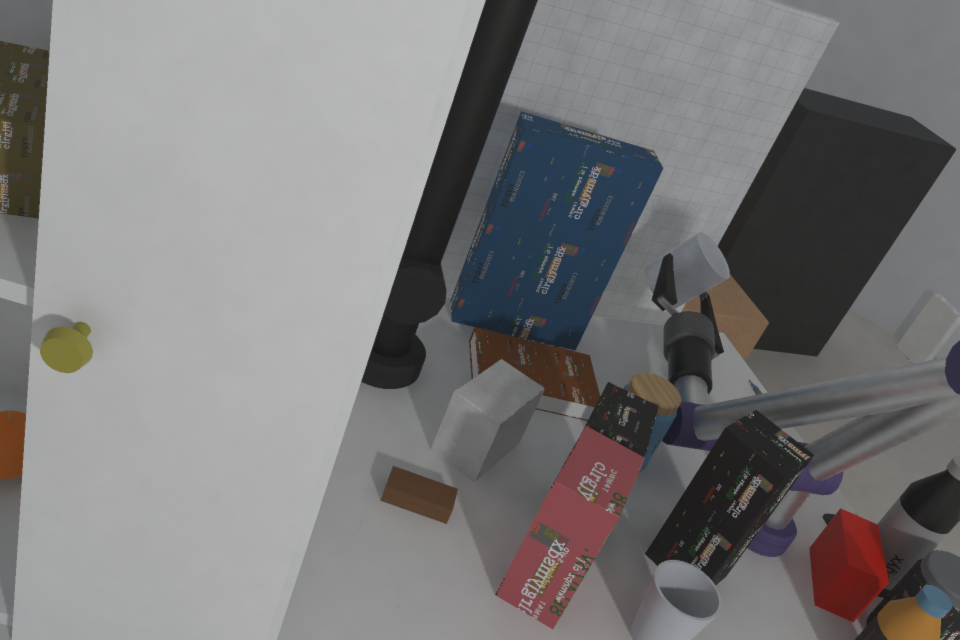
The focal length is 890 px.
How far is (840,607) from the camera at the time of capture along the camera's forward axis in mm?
1017

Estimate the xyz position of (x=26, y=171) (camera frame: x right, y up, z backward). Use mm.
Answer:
(-287, 94, -563)

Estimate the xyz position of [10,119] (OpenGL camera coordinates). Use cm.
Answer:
(-28.7, 12.2, -54.3)

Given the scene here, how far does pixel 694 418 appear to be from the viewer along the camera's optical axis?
1.084 m

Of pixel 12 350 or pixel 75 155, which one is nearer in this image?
pixel 75 155

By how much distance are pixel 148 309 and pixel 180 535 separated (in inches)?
7.31

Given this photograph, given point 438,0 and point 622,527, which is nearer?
point 438,0

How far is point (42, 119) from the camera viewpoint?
555 mm

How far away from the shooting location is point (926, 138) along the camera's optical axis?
9.243 feet

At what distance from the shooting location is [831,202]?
2850 mm

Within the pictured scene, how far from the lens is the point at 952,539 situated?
2622mm

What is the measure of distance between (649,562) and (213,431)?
0.596 m

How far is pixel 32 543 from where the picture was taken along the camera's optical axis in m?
0.626

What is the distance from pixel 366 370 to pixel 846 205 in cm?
227.7

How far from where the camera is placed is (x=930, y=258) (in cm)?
353.4

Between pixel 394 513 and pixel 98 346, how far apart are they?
0.462 m

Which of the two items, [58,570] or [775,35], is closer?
[58,570]
